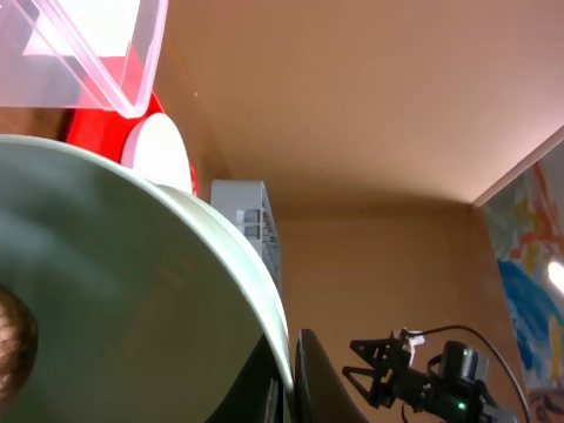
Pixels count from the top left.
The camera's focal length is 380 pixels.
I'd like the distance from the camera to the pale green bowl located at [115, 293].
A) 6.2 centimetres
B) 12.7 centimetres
B
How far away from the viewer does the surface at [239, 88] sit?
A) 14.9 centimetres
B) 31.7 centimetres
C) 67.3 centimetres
C
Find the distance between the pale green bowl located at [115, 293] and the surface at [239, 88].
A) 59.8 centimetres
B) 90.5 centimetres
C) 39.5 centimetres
A
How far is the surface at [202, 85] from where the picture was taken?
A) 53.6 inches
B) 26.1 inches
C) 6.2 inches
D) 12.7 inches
B
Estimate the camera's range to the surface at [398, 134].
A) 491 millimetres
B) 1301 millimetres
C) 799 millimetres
C
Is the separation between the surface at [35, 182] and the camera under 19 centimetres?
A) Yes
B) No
A
